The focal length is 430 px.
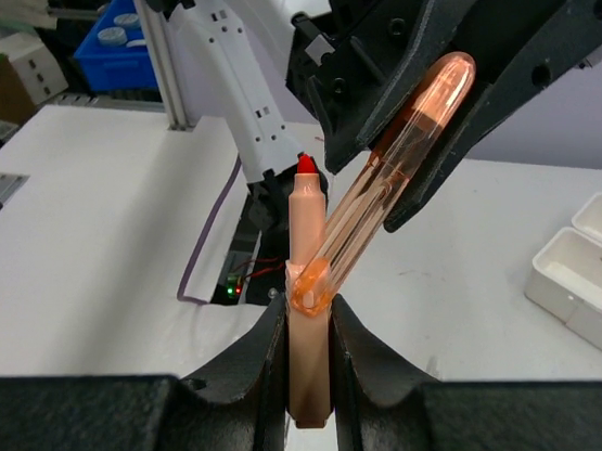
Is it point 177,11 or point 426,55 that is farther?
point 177,11

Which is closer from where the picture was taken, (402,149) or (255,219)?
(402,149)

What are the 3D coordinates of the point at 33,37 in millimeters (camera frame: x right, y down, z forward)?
(-1487, -1044, 2427)

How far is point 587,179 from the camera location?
684 mm

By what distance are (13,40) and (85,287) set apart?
2.480 m

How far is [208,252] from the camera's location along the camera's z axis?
23.74 inches

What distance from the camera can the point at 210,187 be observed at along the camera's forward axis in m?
0.692

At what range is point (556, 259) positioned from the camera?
562 mm

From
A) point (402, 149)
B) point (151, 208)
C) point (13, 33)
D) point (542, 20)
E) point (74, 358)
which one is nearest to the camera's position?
point (402, 149)

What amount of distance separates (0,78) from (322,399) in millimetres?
2644

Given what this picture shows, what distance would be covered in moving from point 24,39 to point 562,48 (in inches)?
115.48

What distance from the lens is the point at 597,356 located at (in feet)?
1.567

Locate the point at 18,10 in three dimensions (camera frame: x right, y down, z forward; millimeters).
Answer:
(-906, -691, 1411)

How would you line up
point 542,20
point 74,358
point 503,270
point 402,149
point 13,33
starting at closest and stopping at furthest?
point 402,149 < point 542,20 < point 74,358 < point 503,270 < point 13,33

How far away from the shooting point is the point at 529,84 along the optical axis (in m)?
0.141

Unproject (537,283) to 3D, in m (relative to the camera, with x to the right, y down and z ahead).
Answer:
(0.288, 0.071, 0.506)

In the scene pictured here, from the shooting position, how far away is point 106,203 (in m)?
0.677

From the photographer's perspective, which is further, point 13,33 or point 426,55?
point 13,33

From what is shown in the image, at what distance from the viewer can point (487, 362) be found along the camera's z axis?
47.8 cm

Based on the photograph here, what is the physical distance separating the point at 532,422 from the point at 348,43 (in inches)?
5.61

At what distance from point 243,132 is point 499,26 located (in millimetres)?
346

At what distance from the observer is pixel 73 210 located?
668mm

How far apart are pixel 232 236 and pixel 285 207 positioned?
0.151 m
